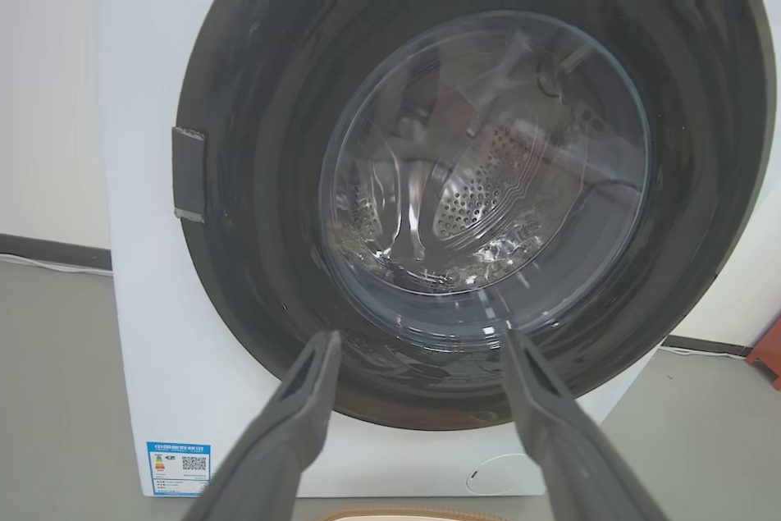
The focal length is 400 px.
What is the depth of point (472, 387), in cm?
41.6
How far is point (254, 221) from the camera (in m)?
0.289
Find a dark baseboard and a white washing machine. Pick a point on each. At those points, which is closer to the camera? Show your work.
Dark baseboard: at (63, 251), depth ~ 73.2 cm
White washing machine: at (421, 175), depth ~ 34.9 cm
Depths: 34.9 < 73.2
Closer: white washing machine
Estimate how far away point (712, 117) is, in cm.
30.7
